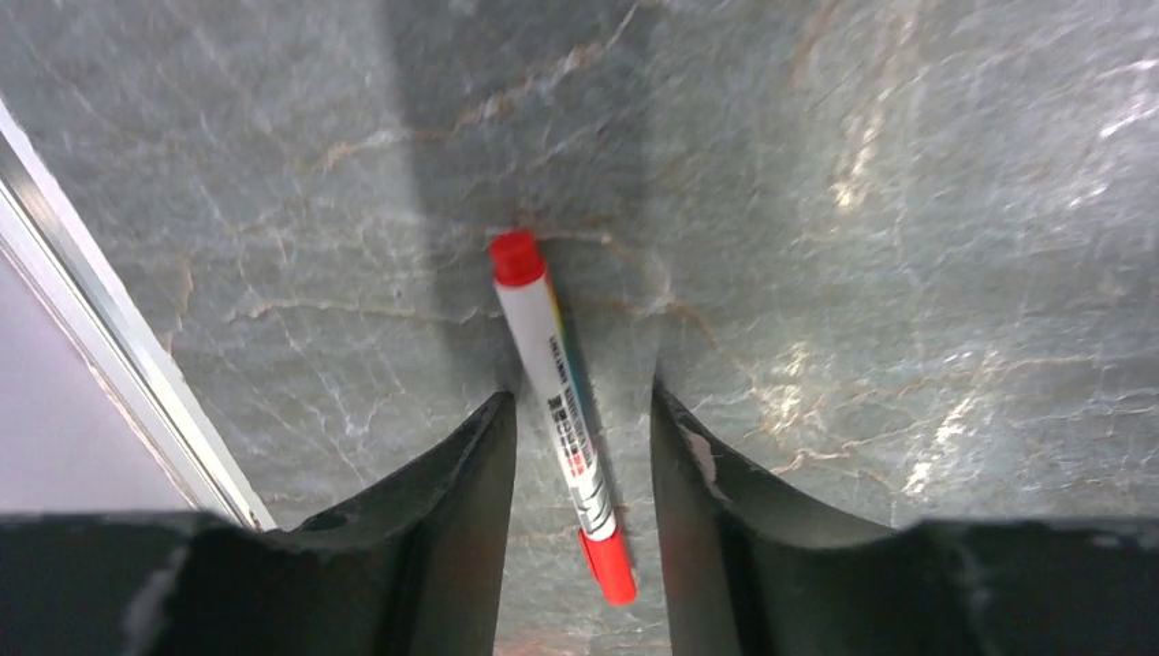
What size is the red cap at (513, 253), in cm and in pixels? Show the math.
Physical size ~ 1.1 cm
Endpoints: (507, 233), (524, 285)
Size in the image = sqrt((524 - 507)**2 + (285 - 233)**2) = 55 px
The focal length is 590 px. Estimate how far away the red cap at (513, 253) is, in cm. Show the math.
Distance = focal length * physical size / size in the image = 590 * 1.1 / 55 = 11.8 cm
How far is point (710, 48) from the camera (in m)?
0.095
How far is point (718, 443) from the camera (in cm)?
10.5
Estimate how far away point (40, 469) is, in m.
0.197
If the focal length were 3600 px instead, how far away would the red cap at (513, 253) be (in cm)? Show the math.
Distance = focal length * physical size / size in the image = 3600 * 1.1 / 55 = 72.0 cm
